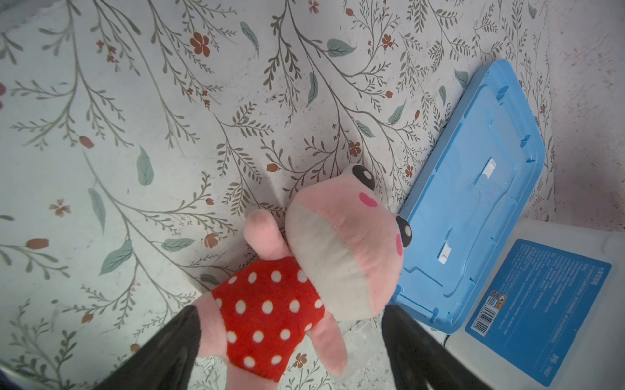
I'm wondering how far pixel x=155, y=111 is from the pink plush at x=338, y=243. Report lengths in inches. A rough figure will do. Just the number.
6
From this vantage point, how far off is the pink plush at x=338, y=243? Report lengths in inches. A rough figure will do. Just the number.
6
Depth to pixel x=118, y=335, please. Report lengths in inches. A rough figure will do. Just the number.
7
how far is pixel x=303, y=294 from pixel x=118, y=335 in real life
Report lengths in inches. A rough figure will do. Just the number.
6
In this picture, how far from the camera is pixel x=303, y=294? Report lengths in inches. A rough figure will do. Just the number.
6
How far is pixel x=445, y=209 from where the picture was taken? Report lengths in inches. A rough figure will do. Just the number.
12
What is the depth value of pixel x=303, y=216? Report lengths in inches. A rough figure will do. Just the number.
7
